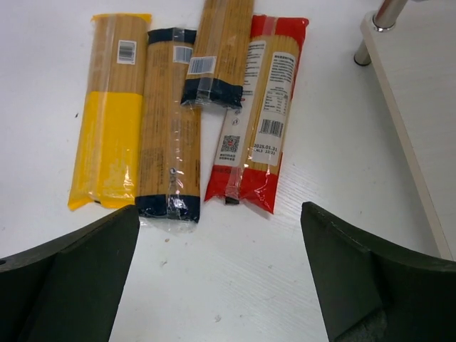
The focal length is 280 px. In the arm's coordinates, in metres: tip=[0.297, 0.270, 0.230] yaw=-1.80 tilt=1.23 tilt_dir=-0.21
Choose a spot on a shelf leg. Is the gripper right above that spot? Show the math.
Shelf leg: pixel (377, 21)
Going straight down, the gripper lands at: (236, 247)
Gap right in the image ≈ 0.179 m
Gap up in the image ≈ 0.250 m
Image right, in the arm's axes = (cos(yaw), sin(yaw)) = (cos(-1.80), sin(-1.80)) = (-0.227, -0.974)
Image up, in the arm's axes = (-sin(yaw), cos(yaw)) = (0.974, -0.227)
Move = gap right × image right + gap up × image up = 0.179 × (-0.227, -0.974) + 0.250 × (0.974, -0.227) = (0.203, -0.231) m
New position = tip + move = (0.297, 0.270) + (0.203, -0.231) = (0.500, 0.039) m
Length of the move = √(0.203² + (-0.231)²) = 0.308 m
Lined up (within 0.02 m)? 0.308 ≥ 0.02, so no
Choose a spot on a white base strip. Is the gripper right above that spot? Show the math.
White base strip: pixel (413, 142)
Going straight down, the gripper lands at: (236, 247)
Gap right in the image ≈ 0.193 m
Gap up in the image ≈ 0.096 m
Image right, in the arm's axes = (cos(yaw), sin(yaw)) = (cos(-1.80), sin(-1.80)) = (-0.227, -0.974)
Image up, in the arm's axes = (-sin(yaw), cos(yaw)) = (0.974, -0.227)
Move = gap right × image right + gap up × image up = 0.193 × (-0.227, -0.974) + 0.096 × (0.974, -0.227) = (0.050, -0.210) m
New position = tip + move = (0.297, 0.270) + (0.050, -0.210) = (0.347, 0.060) m
Length of the move = √(0.050² + (-0.210)²) = 0.216 m
Lined up (within 0.02 m)? 0.216 ≥ 0.02, so no
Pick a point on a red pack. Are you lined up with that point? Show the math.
Red pack: pixel (260, 107)
Going straight down, the gripper lands at: (236, 247)
Gap right in the image ≈ 0.036 m
Gap up in the image ≈ 0.171 m
Image right, in the arm's axes = (cos(yaw), sin(yaw)) = (cos(-1.80), sin(-1.80)) = (-0.227, -0.974)
Image up, in the arm's axes = (-sin(yaw), cos(yaw)) = (0.974, -0.227)
Move = gap right × image right + gap up × image up = 0.036 × (-0.227, -0.974) + 0.171 × (0.974, -0.227) = (0.158, -0.074) m
New position = tip + move = (0.297, 0.270) + (0.158, -0.074) = (0.455, 0.196) m
Length of the move = √(0.158² + (-0.074)²) = 0.174 m
Lined up (within 0.02 m)? 0.174 ≥ 0.02, so no
